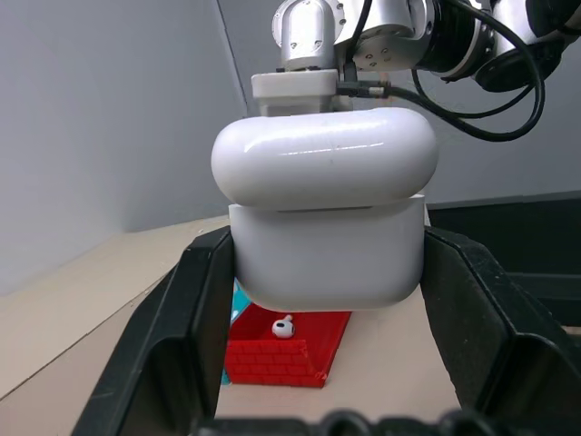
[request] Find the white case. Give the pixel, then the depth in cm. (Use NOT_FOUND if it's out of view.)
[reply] 326,218, 8.5 centimetres
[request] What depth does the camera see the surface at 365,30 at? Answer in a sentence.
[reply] I'd estimate 26.2 centimetres.
